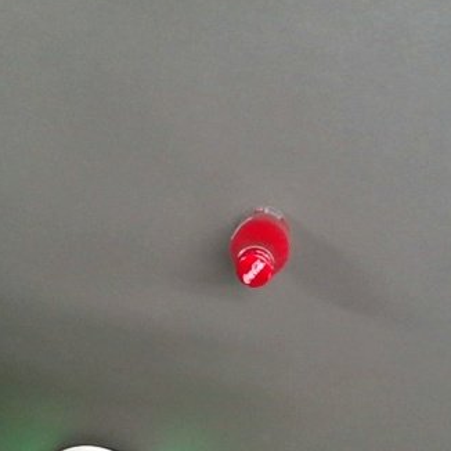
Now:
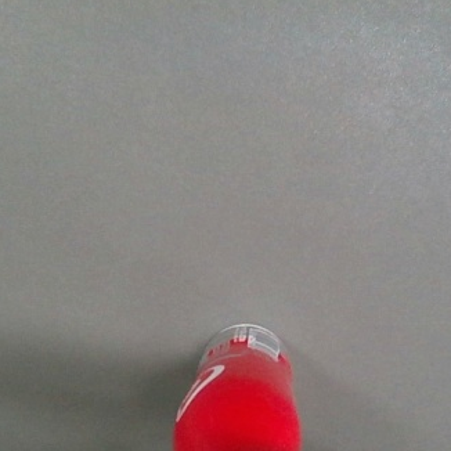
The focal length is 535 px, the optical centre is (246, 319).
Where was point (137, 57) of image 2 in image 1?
[194, 61]
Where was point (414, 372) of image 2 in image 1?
[355, 235]
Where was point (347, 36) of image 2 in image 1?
[310, 43]
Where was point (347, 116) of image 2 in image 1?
[311, 89]
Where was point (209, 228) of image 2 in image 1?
[237, 156]
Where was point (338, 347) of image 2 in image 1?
[311, 221]
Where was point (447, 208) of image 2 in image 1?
[370, 139]
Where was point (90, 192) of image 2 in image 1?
[171, 138]
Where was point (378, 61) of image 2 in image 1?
[327, 57]
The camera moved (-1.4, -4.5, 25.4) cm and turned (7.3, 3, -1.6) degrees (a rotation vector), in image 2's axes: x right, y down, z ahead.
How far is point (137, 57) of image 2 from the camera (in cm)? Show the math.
Same point in image 1: (194, 61)
Lens distortion: small
With the camera's turn undone = (194, 61) rotated by (-7.3, -3, 1.6) degrees = (175, 138)
Parallax in y = 138 - 57 = 81 px
Pixels from centre = 138 - 319 = -181 px
Depth = (focal length * move down - pixels from centre * move ahead) / parallax = (535 * (-4.5) - (-181) * 25.4) / 81 = (-2407.5 - (-4597.4)) / 81 = 2189.9 / 81 = 27.0 cm
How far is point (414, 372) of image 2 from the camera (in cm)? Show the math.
Same point in image 1: (355, 235)
Lens distortion: small
With the camera's turn undone = (355, 235) rotated by (-7.3, -3, 1.6) degrees = (326, 307)
Parallax in x = 326 - 414 = -88 px
Pixels from centre = 326 - 246 = 80 px
Depth = (focal length * move right - pixels from centre * move ahead) / parallax = (535 * (-1.4) - 80 * 25.4) / (-88) = (-749 - 2032) / (-88) = -2781 / (-88) = 31.6 cm
